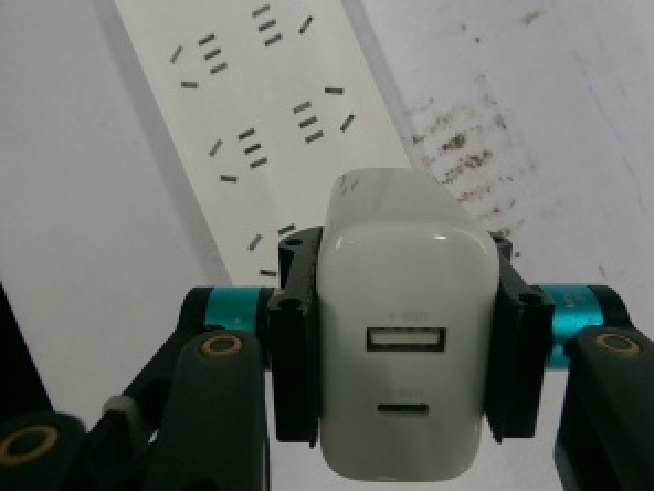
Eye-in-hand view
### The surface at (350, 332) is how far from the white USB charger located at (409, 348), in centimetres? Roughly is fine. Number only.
1

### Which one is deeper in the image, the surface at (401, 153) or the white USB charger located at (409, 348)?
surface at (401, 153)

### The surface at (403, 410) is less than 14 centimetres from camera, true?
Yes

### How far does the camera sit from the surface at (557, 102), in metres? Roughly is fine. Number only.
0.20

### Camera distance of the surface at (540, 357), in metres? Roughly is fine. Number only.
0.08

